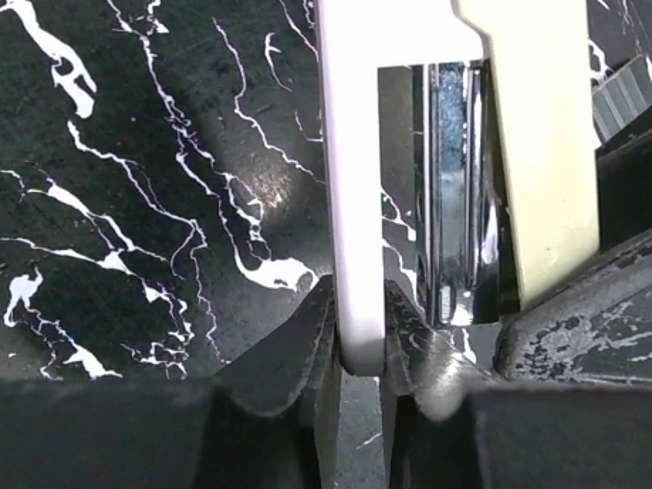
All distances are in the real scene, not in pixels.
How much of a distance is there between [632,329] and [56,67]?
227 millimetres

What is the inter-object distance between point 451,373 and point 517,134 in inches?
1.56

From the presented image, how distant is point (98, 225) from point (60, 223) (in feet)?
0.046

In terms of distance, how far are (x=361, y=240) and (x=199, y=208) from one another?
167 mm

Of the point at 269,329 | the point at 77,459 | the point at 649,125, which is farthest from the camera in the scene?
the point at 269,329

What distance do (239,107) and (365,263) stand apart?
17.5cm

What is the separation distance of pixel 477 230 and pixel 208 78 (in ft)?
0.589

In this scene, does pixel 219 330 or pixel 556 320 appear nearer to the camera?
pixel 556 320

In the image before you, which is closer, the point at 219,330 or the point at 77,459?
the point at 77,459

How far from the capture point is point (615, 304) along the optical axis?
0.303 ft

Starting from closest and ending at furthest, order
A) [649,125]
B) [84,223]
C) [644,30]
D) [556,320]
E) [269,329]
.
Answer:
1. [556,320]
2. [649,125]
3. [84,223]
4. [269,329]
5. [644,30]

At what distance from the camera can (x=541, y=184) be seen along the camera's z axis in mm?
91

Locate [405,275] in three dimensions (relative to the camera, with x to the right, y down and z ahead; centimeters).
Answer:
(4.0, 1.5, 27.8)

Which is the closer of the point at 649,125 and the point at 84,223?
the point at 649,125

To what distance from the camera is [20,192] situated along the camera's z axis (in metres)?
0.226

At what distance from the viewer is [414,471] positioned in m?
0.070

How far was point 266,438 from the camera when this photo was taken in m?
0.049

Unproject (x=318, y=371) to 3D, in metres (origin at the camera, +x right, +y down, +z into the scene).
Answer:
(-0.001, 0.020, 0.088)

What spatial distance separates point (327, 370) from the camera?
0.312ft

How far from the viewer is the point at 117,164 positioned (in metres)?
0.236

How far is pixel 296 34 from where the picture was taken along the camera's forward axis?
0.257 meters

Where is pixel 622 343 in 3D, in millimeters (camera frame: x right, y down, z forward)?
(53, 18, 96)

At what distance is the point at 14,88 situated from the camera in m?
0.224
